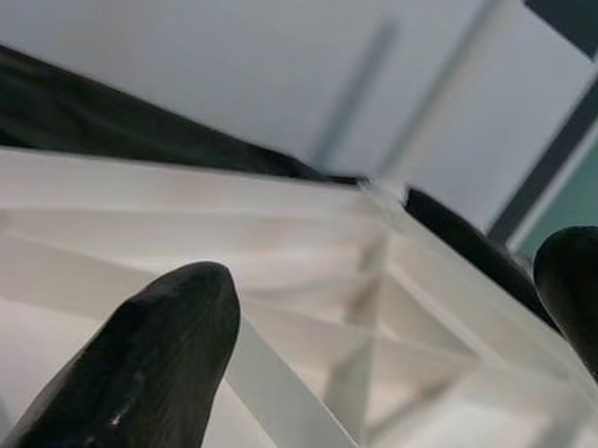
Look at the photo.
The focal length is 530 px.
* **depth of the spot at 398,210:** 17.4 inches.
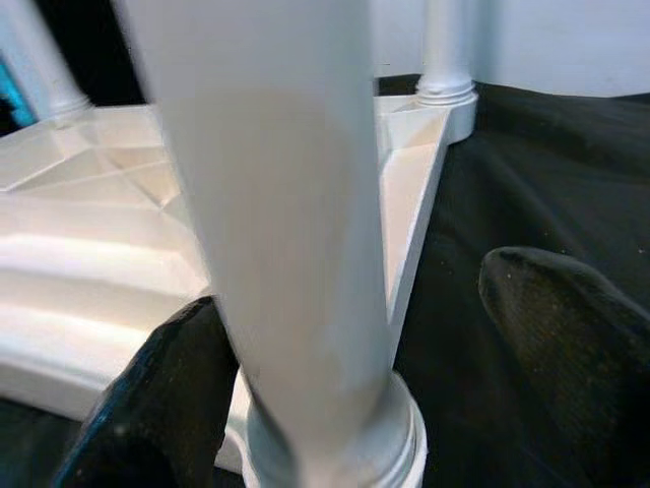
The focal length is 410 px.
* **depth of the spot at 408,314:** 8.6 inches.
